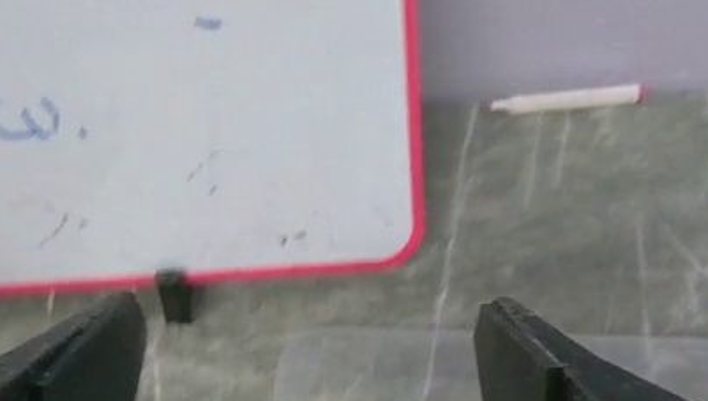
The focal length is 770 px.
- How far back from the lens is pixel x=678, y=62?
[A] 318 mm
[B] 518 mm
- [B] 518 mm
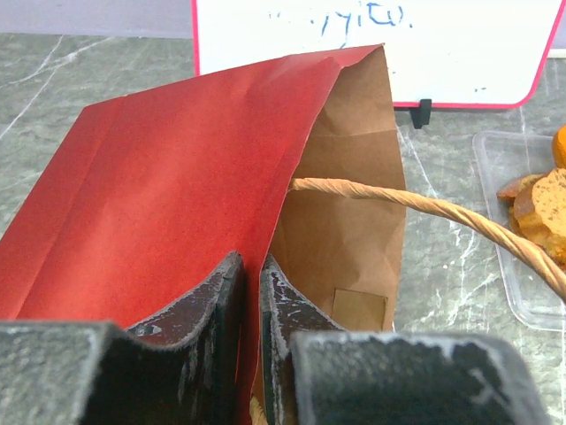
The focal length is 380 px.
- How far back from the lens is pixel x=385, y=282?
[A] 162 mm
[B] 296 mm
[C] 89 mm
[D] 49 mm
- [B] 296 mm
